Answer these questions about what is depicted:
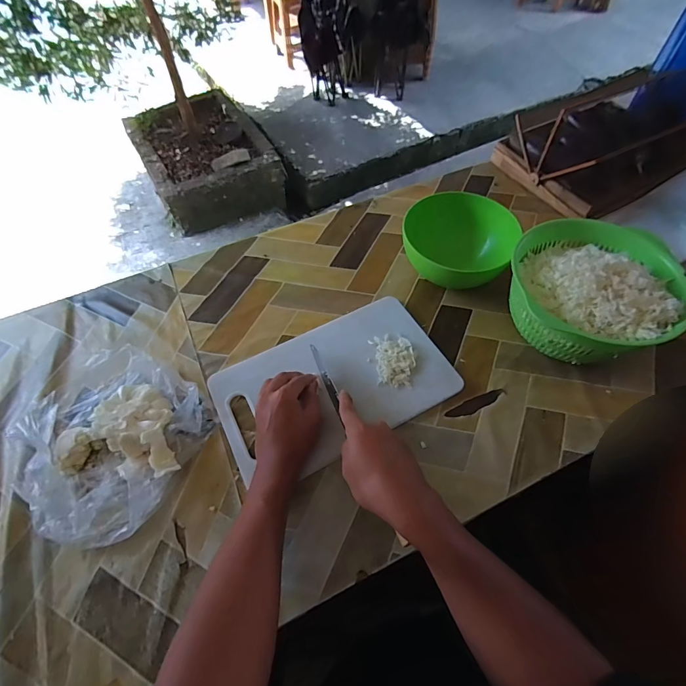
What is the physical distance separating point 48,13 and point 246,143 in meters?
0.938

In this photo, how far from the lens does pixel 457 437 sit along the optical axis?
50.6 cm

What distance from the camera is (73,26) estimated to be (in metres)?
1.685

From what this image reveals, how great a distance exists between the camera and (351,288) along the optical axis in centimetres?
65.4

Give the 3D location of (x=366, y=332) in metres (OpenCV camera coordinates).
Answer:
(0.038, -0.016, 0.591)

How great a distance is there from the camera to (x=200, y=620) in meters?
0.314

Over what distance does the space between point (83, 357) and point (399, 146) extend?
97.04 inches

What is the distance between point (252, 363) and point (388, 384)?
0.207 meters

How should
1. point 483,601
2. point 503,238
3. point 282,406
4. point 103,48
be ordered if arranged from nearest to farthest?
point 483,601 < point 282,406 < point 503,238 < point 103,48

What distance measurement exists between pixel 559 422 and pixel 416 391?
7.77 inches

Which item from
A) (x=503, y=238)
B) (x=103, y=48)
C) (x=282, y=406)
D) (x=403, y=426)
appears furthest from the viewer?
(x=103, y=48)

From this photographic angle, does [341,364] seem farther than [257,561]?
Yes

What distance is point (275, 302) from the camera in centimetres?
64.0

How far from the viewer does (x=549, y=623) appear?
1.129ft

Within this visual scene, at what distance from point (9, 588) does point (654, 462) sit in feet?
3.671

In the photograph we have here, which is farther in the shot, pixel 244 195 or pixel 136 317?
pixel 244 195

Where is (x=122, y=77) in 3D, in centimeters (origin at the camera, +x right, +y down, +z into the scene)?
(-118.4, -143.1, 201.7)

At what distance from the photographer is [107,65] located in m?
1.996

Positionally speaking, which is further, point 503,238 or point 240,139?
point 240,139

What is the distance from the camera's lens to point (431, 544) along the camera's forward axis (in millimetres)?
361

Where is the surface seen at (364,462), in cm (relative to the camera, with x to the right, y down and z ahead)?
(2.3, 12.7, 39.8)

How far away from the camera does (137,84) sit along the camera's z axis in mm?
2045

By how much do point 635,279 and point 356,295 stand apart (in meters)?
0.388
